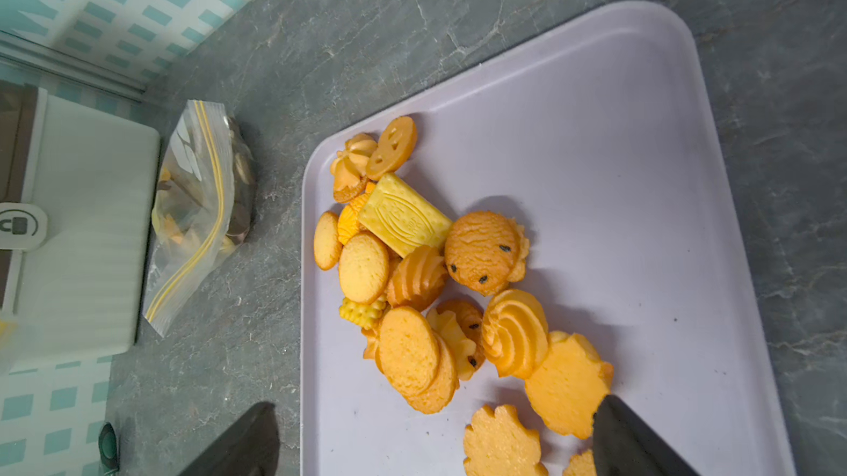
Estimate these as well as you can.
<question>Assuming grippers parked at each side edge of the image and the closer one picks things up, will the left gripper pick up the tray at pixel column 569, row 137?</question>
<answer>No.</answer>
<question>A person stands in front of the camera, facing it. Which of their hands, right or left, is farther from the tray at pixel column 569, row 137?</question>
<answer>Right.</answer>
